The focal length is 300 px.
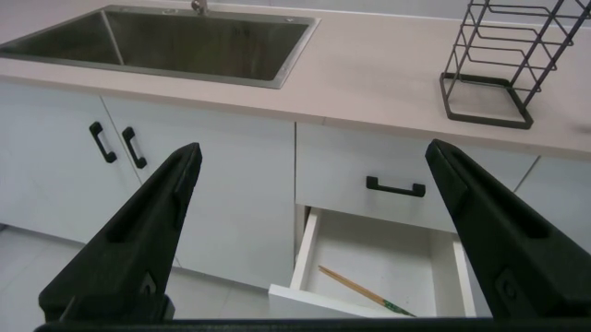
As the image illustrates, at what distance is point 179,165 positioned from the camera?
0.111m

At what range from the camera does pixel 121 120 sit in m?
0.602

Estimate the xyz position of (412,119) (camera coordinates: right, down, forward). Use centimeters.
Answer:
(18.2, -8.0, 46.5)

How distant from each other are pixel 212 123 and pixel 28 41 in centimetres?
57.7

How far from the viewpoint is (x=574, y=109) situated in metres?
0.499

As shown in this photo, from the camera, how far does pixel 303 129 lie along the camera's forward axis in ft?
1.681

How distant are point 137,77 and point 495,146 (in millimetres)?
622

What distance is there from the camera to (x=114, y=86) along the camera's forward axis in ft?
1.783

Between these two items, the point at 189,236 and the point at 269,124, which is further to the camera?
the point at 189,236

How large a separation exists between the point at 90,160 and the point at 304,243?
0.538 metres

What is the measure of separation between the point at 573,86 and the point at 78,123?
3.244 feet

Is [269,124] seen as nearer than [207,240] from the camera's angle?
Yes

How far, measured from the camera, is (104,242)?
78 mm

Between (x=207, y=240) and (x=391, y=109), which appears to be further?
(x=207, y=240)

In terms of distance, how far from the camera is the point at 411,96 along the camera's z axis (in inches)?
20.54

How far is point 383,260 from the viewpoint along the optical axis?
29.18 inches

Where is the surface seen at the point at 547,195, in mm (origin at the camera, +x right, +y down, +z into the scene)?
(418, 40, 495)
